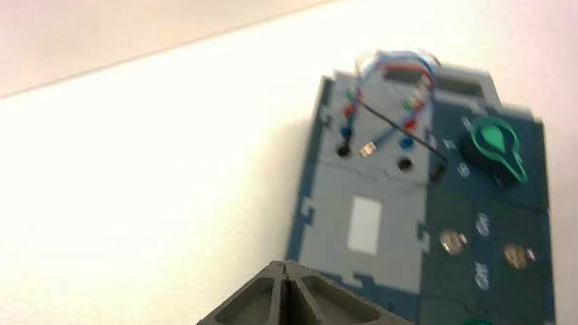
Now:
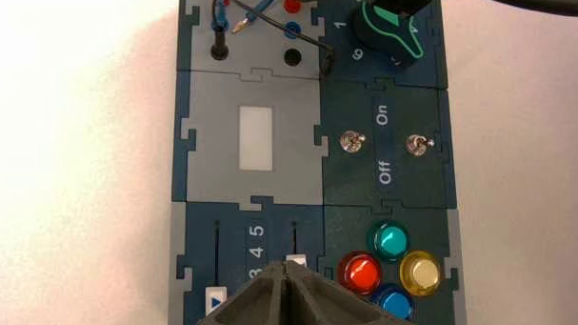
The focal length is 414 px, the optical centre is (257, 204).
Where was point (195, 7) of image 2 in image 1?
[328, 114]
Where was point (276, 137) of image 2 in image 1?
[383, 227]
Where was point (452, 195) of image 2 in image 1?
[551, 312]
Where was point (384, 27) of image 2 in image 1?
[490, 150]
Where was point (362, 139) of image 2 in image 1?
[462, 243]
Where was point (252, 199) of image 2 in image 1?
[354, 276]
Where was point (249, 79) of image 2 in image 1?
[365, 176]
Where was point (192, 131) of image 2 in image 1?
[311, 209]
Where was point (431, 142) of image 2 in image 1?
[531, 257]
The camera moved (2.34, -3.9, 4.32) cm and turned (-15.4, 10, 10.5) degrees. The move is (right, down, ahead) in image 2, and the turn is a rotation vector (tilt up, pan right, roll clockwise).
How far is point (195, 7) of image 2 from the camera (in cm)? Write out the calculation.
Same point in image 1: (328, 114)
Lens distortion: small
Corrected for the turn = (328, 114) rotated by (15.4, -10, -10.5) degrees = (229, -17)
Disparity in x = 229 - 195 = 34 px
Pixels from centre = 229 - 257 = -28 px
Depth = (focal length * move right - pixels from centre * move ahead) / disparity = (414 * 2.34 - (-28) * 4.32) / 34 = (968.76 - (-120.96)) / 34 = 1089.72 / 34 = 32.1 cm
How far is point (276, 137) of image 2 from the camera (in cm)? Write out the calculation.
Same point in image 1: (383, 227)
Lens distortion: small
Corrected for the turn = (383, 227) rotated by (15.4, -10, -10.5) degrees = (301, 99)
Disparity in y = 99 - 137 = -38 px
Pixels from centre = 99 - 204 = -105 px
Depth = (focal length * move down - pixels from centre * move ahead) / disparity = (414 * (-3.9) - (-105) * 4.32) / (-38) = (-1614.6 - (-453.6)) / (-38) = -1161 / (-38) = 30.6 cm
